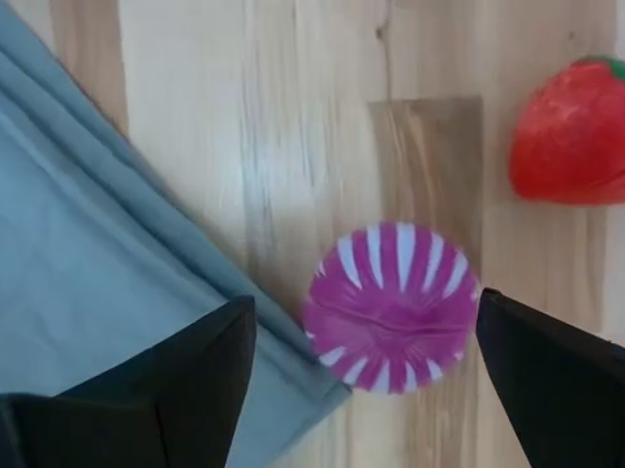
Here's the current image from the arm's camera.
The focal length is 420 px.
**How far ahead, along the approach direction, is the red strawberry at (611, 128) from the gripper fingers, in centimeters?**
1.7

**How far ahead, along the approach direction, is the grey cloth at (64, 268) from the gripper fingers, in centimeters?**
4.1

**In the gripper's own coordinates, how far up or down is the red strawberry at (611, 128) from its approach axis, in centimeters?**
up: 4.5

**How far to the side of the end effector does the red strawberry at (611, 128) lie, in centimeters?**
right: 6.5

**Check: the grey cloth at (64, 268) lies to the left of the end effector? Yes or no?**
Yes.

